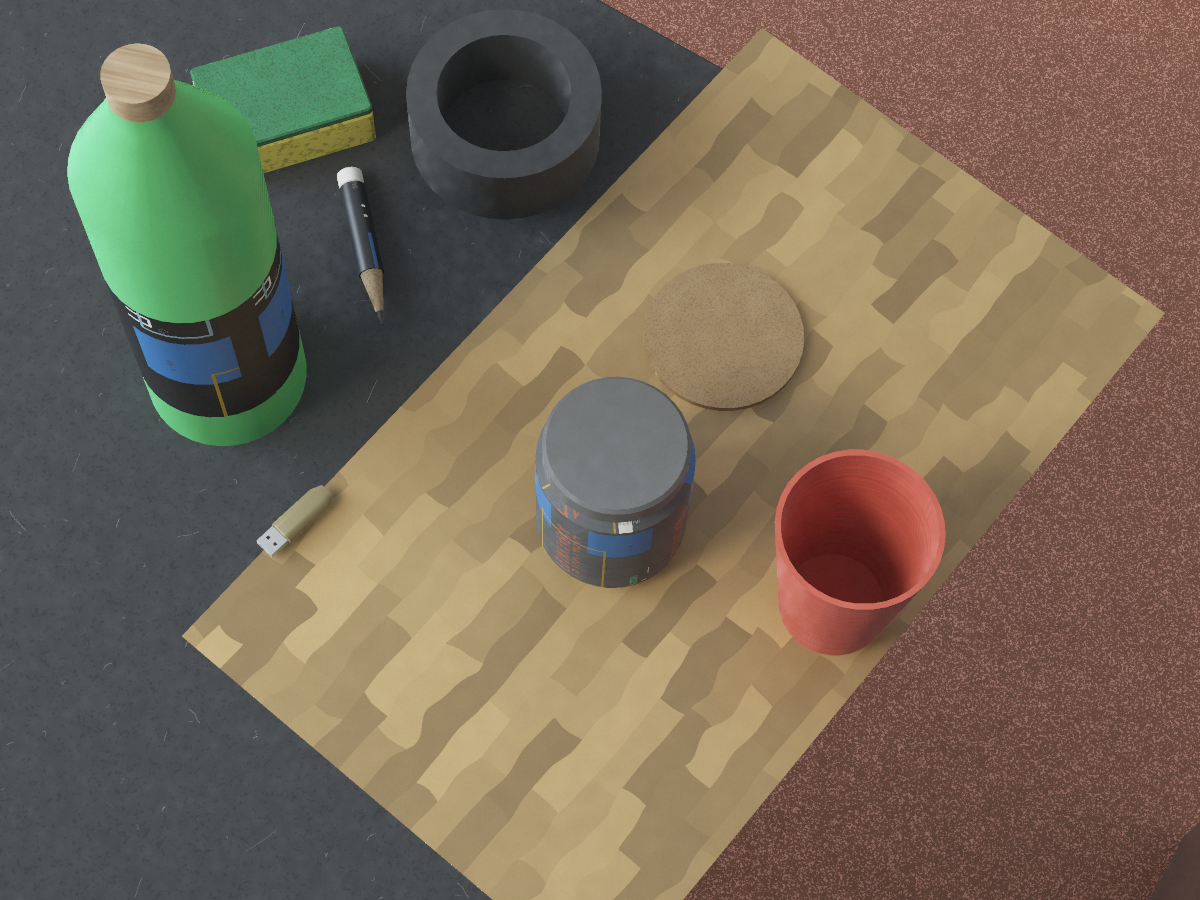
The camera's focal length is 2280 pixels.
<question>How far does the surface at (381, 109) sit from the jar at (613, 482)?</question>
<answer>Roughly 0.33 m</answer>
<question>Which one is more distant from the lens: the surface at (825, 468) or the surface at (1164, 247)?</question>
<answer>The surface at (1164, 247)</answer>
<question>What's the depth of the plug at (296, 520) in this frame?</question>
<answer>Roughly 1.23 m</answer>
